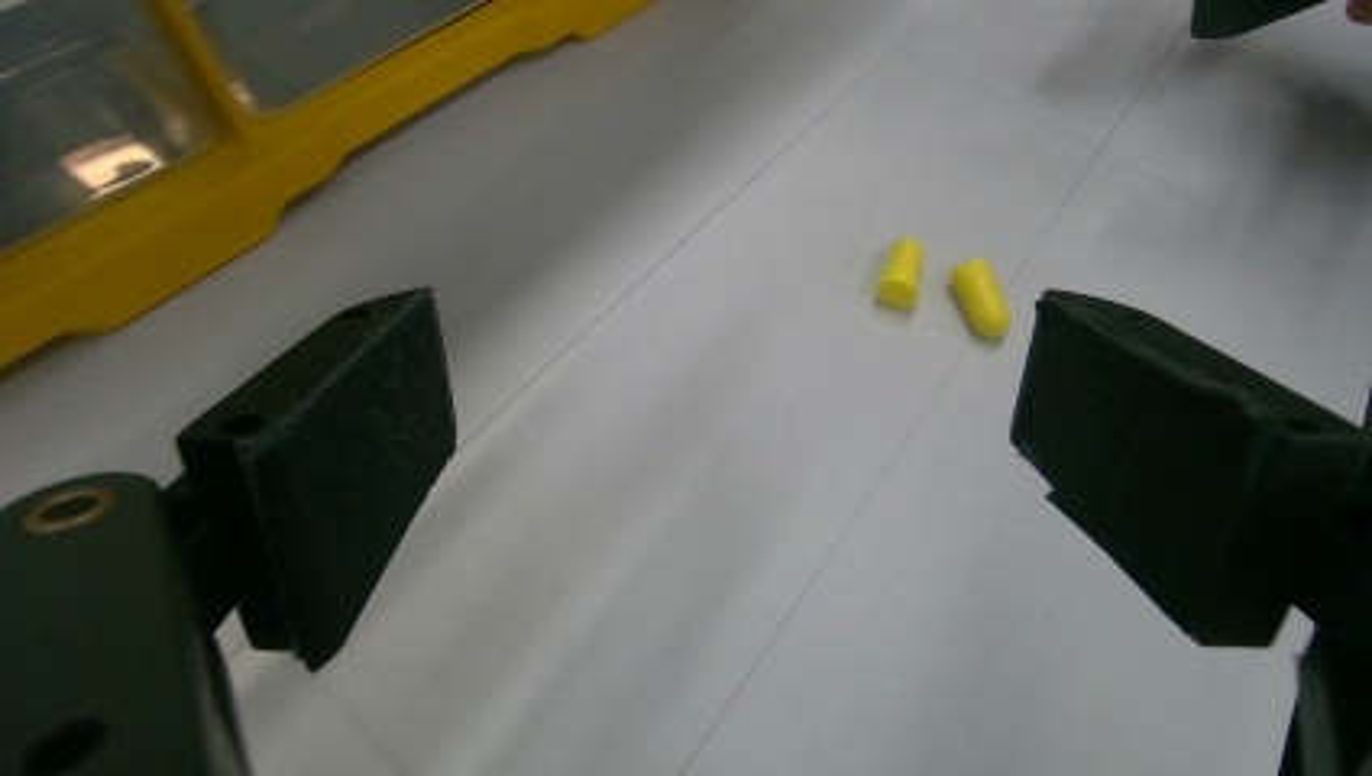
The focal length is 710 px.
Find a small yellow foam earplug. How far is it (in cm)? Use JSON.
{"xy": [978, 292], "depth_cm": 21.4}
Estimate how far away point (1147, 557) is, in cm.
7.7
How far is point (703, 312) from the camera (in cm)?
21.2
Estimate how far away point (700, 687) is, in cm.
15.7
